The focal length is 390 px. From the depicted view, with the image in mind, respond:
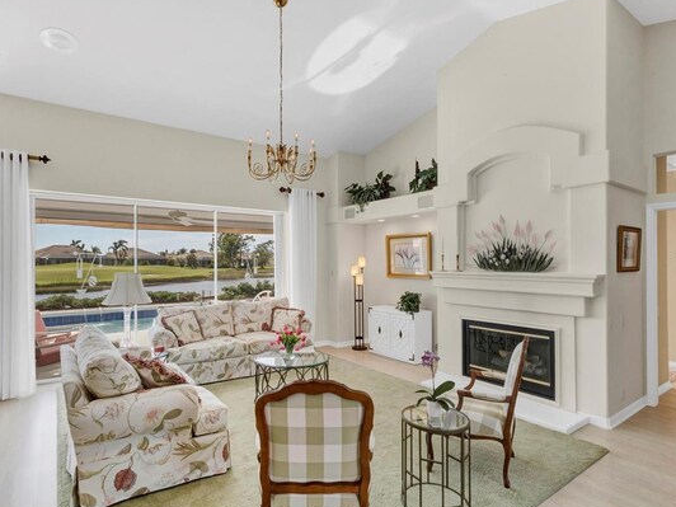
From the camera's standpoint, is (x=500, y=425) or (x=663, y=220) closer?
(x=500, y=425)

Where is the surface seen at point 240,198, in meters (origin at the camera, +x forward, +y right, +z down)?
(6.24, -1.57, -0.87)

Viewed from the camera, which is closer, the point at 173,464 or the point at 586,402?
the point at 173,464

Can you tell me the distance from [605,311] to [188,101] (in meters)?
5.16

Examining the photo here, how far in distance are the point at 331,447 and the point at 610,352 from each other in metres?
3.13

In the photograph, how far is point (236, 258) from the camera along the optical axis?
253 inches

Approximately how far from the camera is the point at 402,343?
605 centimetres

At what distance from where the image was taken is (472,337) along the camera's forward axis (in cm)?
470

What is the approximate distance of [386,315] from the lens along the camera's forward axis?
6330mm

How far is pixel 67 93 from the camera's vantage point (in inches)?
175

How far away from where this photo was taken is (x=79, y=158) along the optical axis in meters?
4.79

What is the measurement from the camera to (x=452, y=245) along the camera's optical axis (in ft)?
16.0

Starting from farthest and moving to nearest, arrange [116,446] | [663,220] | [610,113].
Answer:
[663,220] → [610,113] → [116,446]

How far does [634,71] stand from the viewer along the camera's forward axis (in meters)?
4.15

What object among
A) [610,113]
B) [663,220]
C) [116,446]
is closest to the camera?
[116,446]

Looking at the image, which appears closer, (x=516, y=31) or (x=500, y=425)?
(x=500, y=425)

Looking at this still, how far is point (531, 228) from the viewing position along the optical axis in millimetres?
4231

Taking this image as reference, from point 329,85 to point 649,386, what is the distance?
497cm

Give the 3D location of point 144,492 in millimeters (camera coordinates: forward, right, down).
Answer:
(2473, -1260, 1550)

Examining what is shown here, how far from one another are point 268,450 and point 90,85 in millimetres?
4582

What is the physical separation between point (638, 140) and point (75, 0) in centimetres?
544

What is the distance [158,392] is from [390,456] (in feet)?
5.97

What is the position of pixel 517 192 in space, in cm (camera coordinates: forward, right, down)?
(436, 191, -65)
